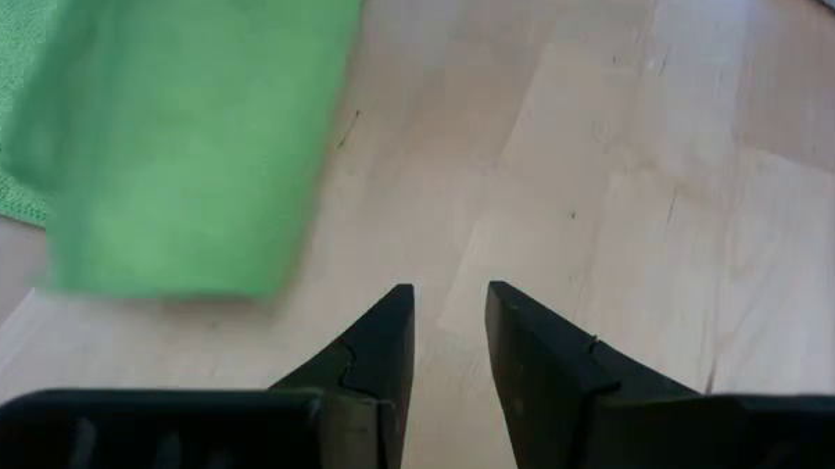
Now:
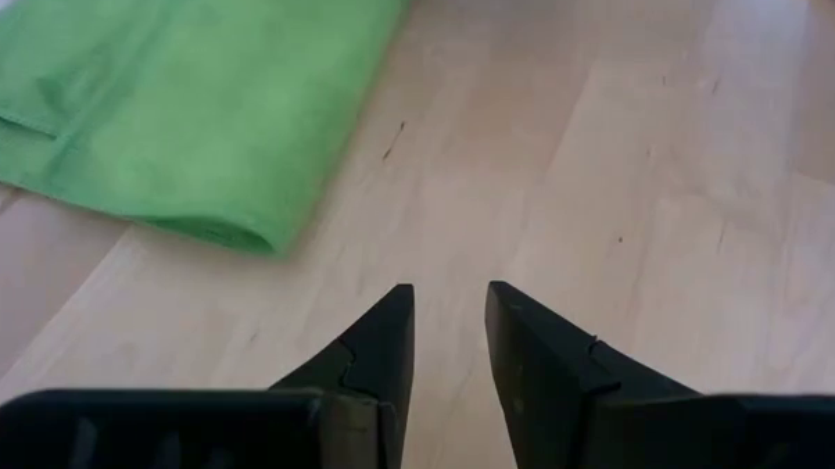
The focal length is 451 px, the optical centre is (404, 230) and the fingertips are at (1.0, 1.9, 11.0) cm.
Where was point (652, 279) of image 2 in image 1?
[605, 255]
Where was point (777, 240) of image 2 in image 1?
[724, 212]
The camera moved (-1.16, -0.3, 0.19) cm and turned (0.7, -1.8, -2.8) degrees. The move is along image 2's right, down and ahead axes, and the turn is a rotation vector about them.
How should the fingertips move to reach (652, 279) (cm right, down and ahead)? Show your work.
Match in image 1: (605, 255)
Lens distortion: small
With the camera's turn undone = (605, 255) rotated by (-0.7, 1.8, 2.8) degrees = (621, 271)
Shift in x = 621 - 652 = -31 px
Pixels from centre = 621 - 404 = 217 px
Depth = (focal length · move right - pixels from centre · move ahead) / shift = (451 · (-1.16) - 217 · 0.19) / (-31) = (-523.16 - 41.23) / (-31) = -564.39 / (-31) = 18.2 cm
Right of the camera = (x - centre x) · depth / focal length = (652 - 404) · 18.2 / 451 = 10.0 cm
Down from the camera = (y - centre y) · depth / focal length = (279 - 230) · 18.2 / 451 = 2.0 cm
Offset = (right, down, depth) - fingertips = (10.0, 2.0, 18.2) - (1.0, 1.9, 11.0) = (9.0, 0.1, 7.2) cm
Is that point where the fingertips would close? no
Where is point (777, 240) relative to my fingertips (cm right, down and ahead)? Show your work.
Match in image 1: (724, 212)
Lens distortion: small
With the camera's turn undone = (724, 212) rotated by (-0.7, 1.8, 2.8) degrees = (746, 234)
Shift in x = 746 - 777 = -31 px
Pixels from centre = 746 - 404 = 342 px
Depth = (focal length · move right - pixels from centre · move ahead) / shift = (451 · (-1.16) - 342 · 0.19) / (-31) = (-523.16 - 64.98) / (-31) = -588.14 / (-31) = 19.0 cm
Right of the camera ≈ 16.0 cm
Down from the camera ≈ 0.4 cm
Offset = (right, down, depth) - fingertips = (16.0, 0.4, 19.0) - (1.0, 1.9, 11.0) = (15.0, -1.5, 8.0) cm
Is that point where the fingertips would close? no
